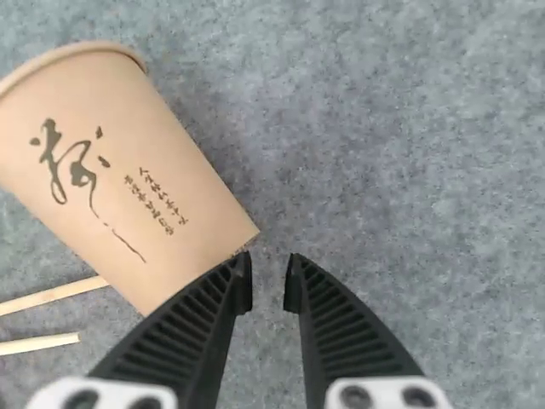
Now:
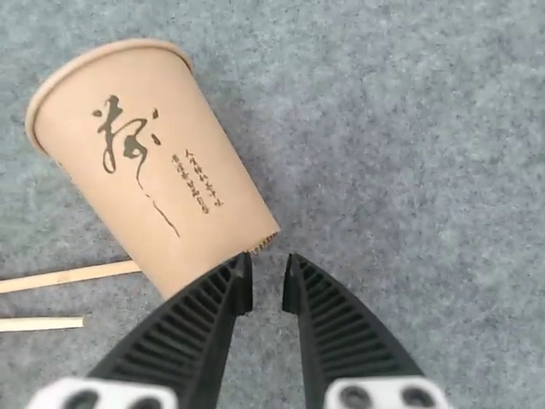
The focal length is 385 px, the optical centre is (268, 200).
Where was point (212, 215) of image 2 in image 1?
[177, 235]
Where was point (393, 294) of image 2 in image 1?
[388, 275]
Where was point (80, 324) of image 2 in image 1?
[76, 339]
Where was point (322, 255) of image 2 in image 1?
[310, 243]
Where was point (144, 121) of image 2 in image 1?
[87, 143]
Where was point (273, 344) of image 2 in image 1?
[269, 339]
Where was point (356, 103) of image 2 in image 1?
[331, 70]
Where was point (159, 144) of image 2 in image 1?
[108, 166]
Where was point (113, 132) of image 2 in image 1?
[56, 160]
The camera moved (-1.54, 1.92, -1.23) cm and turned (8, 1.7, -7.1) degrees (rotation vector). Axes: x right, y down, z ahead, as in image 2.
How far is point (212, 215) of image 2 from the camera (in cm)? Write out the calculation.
Same point in image 1: (177, 235)
Lens distortion: small
Without the rotation = (177, 235) rotated by (-8, -1.7, 7.1) degrees = (156, 278)
Shift in y = 278 - 215 = 63 px
Pixels from centre = 278 - 200 = 78 px
Depth = (focal length * move down - pixels from centre * move ahead) / shift = (385 * 1.92 - 78 * (-1.23)) / 63 = (739.2 - (-95.94)) / 63 = 835.14 / 63 = 13.3 cm
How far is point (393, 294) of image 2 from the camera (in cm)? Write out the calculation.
Same point in image 1: (388, 275)
Lens distortion: small
Without the rotation = (388, 275) rotated by (-8, -1.7, 7.1) degrees = (366, 346)
Shift in y = 346 - 294 = 52 px
Pixels from centre = 346 - 200 = 146 px
Depth = (focal length * move down - pixels from centre * move ahead) / shift = (385 * 1.92 - 146 * (-1.23)) / 52 = (739.2 - (-179.58)) / 52 = 918.78 / 52 = 17.7 cm
